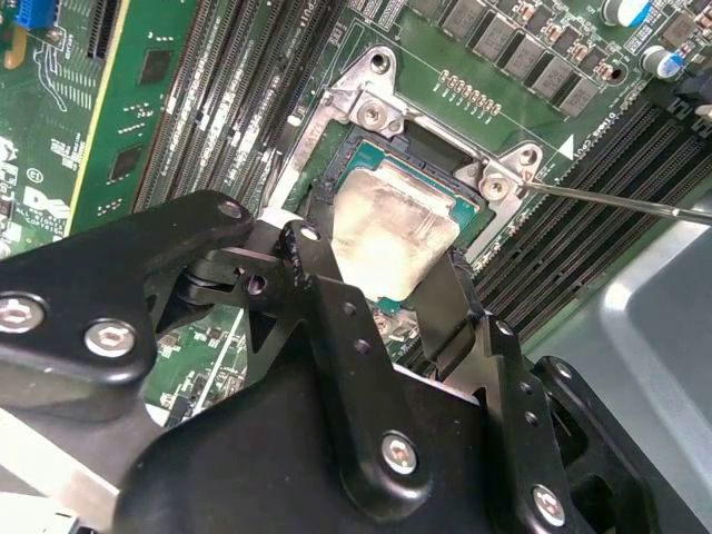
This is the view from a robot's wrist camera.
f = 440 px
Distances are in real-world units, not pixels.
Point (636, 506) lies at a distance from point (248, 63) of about 14 cm.
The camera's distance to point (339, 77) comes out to 13 cm.
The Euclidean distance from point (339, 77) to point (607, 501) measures 12 cm.
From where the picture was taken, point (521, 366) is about 11 cm away.
